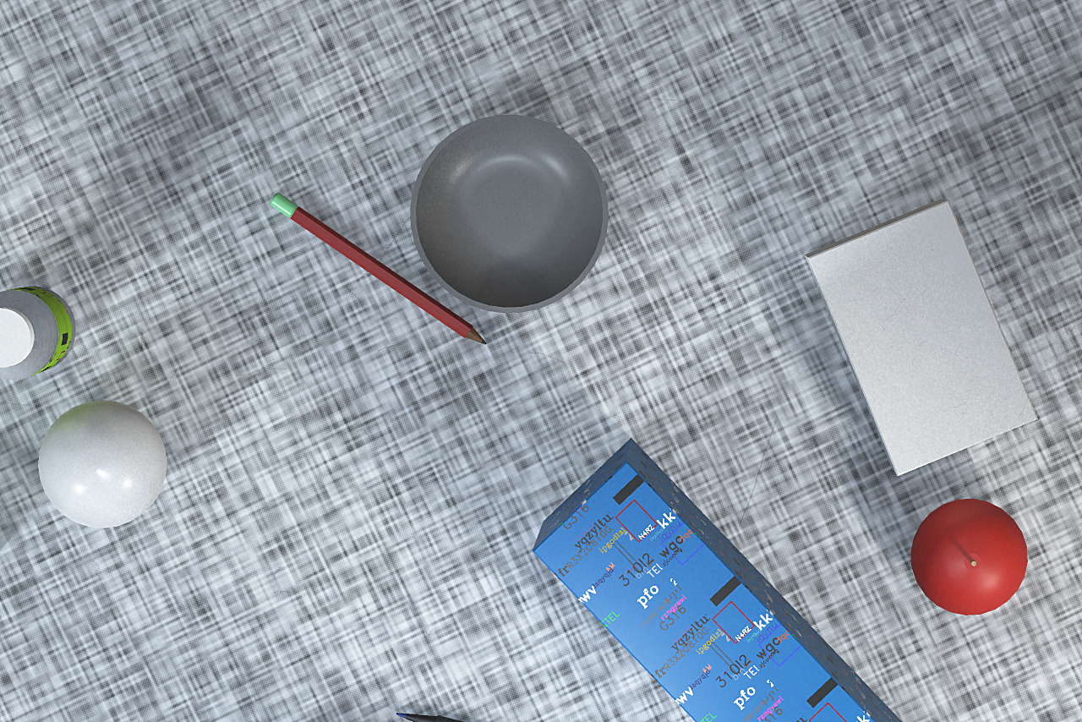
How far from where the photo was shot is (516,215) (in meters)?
2.339

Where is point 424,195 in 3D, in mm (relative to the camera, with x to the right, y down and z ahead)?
(-61, -87, 2328)

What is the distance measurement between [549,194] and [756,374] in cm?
14.5

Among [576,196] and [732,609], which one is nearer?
[732,609]

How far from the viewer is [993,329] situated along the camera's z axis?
2275mm

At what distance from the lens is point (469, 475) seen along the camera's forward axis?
2.350m

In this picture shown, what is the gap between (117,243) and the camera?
92.54 inches

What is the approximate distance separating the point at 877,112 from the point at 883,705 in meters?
0.311

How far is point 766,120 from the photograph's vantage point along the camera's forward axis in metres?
2.337

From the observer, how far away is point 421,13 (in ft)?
7.677

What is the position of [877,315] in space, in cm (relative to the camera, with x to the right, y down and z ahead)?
(17.2, -2.3, 227.7)

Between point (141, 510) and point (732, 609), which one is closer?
point (732, 609)

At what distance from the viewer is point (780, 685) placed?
2.172 meters

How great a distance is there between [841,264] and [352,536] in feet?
0.987

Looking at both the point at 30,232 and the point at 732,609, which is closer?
the point at 732,609

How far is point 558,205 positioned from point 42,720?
1.272 feet

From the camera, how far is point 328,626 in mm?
2357
